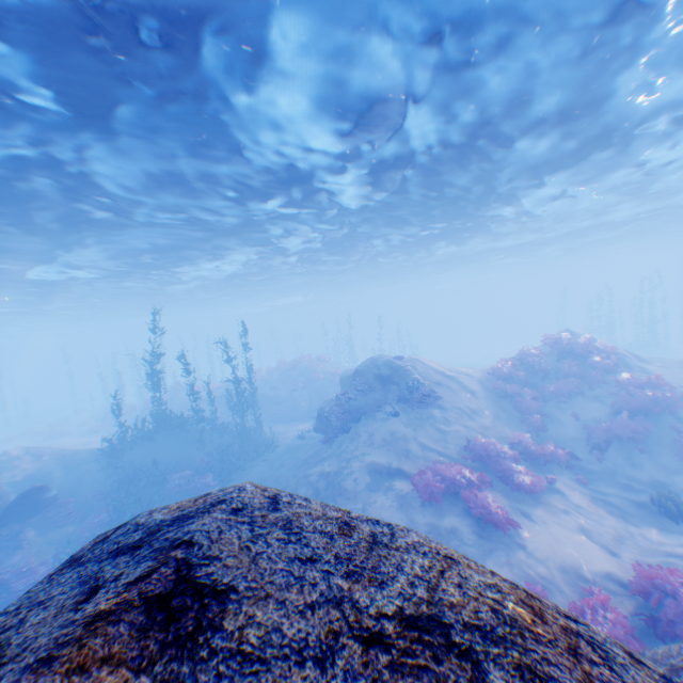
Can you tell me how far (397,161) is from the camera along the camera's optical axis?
44.7ft

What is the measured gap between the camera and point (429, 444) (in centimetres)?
1374

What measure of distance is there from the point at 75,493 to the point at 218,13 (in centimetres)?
1883

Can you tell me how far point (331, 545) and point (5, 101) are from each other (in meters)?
12.1

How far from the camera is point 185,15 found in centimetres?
656

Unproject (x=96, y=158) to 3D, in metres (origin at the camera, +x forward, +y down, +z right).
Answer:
(10.78, -5.78, -7.73)

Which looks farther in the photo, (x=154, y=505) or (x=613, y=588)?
(x=154, y=505)

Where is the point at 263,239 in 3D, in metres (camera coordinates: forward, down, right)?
(21.73, -6.49, -4.99)

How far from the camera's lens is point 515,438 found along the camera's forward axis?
45.1 ft

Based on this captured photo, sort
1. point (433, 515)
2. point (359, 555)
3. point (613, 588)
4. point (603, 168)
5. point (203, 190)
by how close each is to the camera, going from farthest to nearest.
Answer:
point (603, 168) → point (203, 190) → point (433, 515) → point (613, 588) → point (359, 555)

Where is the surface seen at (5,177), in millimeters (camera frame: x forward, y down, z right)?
(11180, -5363, -10988)

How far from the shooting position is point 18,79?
24.6 feet

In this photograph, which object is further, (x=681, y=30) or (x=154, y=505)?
(x=154, y=505)

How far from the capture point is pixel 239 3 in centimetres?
647

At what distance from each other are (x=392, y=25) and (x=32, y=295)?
34890mm

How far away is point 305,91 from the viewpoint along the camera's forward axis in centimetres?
902

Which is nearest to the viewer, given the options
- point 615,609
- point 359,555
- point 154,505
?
point 359,555

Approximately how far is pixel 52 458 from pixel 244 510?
20693 mm

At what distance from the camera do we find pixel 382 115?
10.5 m

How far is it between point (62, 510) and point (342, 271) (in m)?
29.8

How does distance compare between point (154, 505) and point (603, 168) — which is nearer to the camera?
point (154, 505)

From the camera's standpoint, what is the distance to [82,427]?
114ft

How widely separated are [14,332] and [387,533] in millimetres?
72865
